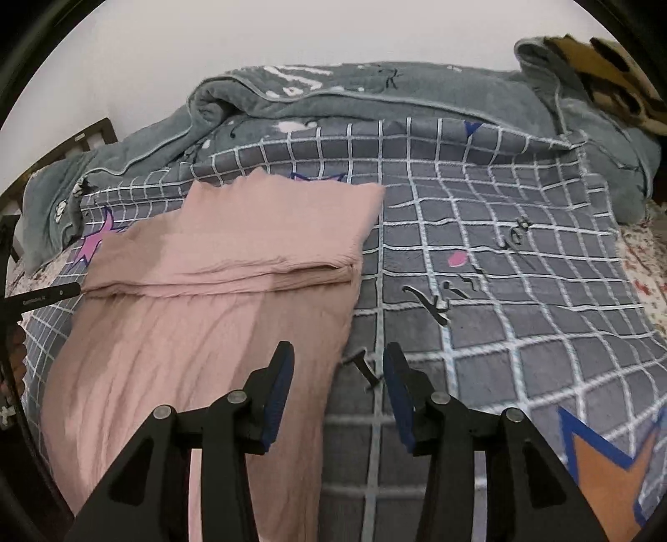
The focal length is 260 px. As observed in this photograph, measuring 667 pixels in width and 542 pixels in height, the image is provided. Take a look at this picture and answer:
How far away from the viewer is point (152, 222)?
1.090ft

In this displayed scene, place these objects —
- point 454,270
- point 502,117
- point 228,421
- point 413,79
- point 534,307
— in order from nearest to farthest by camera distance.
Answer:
point 228,421 < point 534,307 < point 454,270 < point 502,117 < point 413,79

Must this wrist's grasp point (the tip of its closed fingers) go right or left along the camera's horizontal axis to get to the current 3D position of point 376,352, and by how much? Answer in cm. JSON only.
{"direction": "right", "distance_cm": 2.2}

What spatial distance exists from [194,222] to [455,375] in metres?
0.34

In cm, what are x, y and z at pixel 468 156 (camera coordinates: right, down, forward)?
(18.8, -18.6, 30.7)

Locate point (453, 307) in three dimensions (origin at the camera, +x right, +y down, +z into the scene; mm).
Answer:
(78, 16, 164)

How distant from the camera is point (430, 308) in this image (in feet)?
0.55

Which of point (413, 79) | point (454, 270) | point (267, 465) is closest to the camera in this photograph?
point (267, 465)

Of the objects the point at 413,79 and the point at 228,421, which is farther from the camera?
the point at 413,79

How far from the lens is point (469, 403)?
115mm

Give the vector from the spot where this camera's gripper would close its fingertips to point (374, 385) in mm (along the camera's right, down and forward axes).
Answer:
(19, 21, 6)

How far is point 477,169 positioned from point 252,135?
352 mm

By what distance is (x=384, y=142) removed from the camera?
1.046 feet

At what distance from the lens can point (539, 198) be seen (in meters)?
0.28

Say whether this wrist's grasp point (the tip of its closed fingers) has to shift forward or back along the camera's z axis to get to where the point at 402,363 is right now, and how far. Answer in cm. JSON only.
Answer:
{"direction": "back", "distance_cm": 3.1}

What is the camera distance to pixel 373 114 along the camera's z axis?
0.31 m

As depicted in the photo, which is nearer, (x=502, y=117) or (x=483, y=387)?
(x=483, y=387)

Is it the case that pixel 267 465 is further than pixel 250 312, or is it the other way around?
pixel 250 312

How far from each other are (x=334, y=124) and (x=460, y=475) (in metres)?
0.40

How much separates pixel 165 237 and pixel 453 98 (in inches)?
18.10

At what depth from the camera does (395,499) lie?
8.7 centimetres

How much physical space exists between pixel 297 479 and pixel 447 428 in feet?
0.28

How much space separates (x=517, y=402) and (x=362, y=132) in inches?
13.68

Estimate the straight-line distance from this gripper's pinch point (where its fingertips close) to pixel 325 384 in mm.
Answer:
23

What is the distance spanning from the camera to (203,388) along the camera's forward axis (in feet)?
0.45

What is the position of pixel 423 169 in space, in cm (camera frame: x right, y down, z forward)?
(12.2, -16.6, 33.4)

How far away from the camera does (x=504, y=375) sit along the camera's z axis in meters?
0.12
